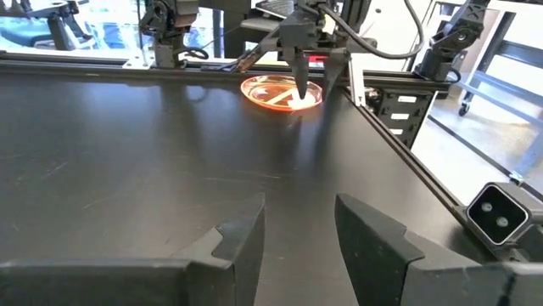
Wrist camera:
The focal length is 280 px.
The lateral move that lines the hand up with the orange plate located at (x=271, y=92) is 16 mm left.
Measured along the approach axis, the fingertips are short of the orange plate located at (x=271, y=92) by 437 mm.
